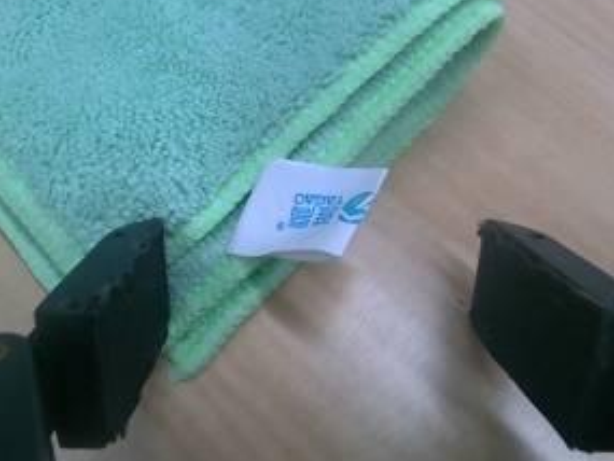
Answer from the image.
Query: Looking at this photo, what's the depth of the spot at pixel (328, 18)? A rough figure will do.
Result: Estimated at 0.09 m.
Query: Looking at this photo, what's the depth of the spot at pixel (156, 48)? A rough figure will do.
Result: Estimated at 0.10 m.
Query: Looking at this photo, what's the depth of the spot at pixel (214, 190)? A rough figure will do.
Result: Estimated at 0.09 m.
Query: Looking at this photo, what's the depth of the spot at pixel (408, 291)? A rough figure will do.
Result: Estimated at 0.11 m.
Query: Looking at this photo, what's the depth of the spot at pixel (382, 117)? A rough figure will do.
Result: Estimated at 0.09 m.
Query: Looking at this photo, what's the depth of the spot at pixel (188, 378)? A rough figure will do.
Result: Estimated at 0.10 m.
